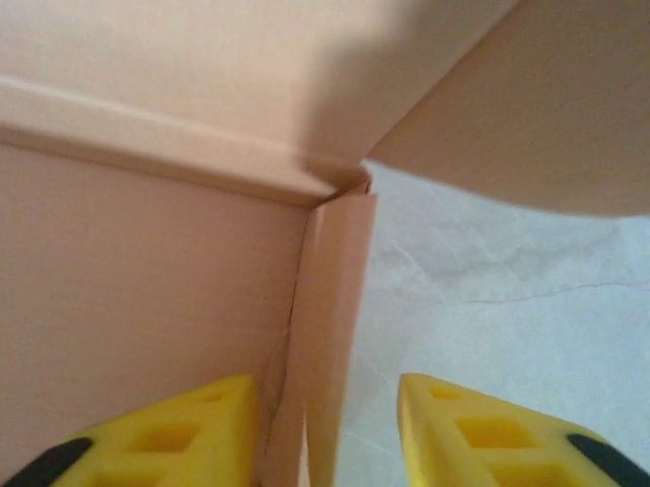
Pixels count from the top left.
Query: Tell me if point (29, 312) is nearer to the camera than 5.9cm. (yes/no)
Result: No.
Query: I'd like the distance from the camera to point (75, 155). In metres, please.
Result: Approx. 0.105m.
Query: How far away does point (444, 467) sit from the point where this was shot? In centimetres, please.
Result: Approx. 6.1cm.
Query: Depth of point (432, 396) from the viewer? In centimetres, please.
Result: Approx. 7.7cm.
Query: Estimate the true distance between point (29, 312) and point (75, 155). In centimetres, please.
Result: Approx. 4.2cm.
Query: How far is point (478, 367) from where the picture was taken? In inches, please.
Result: Approx. 5.5in.
